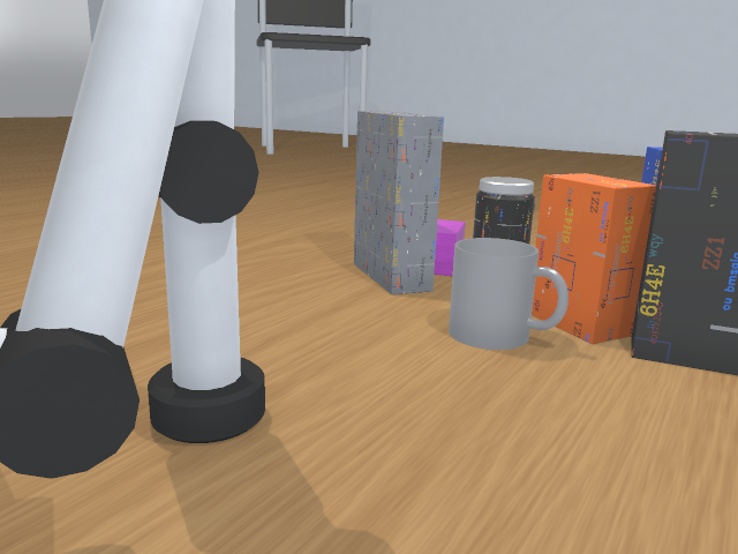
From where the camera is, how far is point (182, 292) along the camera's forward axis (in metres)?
0.422

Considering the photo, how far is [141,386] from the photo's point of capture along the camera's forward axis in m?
0.520

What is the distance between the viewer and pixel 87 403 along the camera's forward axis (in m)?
0.280

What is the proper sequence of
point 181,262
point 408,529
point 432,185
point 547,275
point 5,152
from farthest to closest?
1. point 5,152
2. point 432,185
3. point 547,275
4. point 181,262
5. point 408,529

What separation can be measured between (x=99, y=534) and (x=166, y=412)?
10.0 centimetres

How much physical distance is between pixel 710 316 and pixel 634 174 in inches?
68.91

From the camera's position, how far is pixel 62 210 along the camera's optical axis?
0.981 ft

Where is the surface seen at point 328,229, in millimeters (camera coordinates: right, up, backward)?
(-77, 90, -1143)

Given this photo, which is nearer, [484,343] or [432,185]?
[484,343]

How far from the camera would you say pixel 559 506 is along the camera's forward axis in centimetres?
38.3

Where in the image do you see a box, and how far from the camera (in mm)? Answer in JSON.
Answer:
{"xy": [398, 199], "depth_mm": 743}

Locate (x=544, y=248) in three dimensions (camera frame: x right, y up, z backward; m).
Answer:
(0.198, 0.032, -0.688)

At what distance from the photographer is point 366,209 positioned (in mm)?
843

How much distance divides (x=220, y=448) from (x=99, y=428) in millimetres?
157

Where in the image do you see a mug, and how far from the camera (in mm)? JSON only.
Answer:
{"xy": [498, 293], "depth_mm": 601}

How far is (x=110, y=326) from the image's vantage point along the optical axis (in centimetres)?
30.2

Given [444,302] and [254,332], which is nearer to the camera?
[254,332]

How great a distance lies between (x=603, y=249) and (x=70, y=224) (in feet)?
1.622

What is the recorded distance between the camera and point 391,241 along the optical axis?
2.506ft
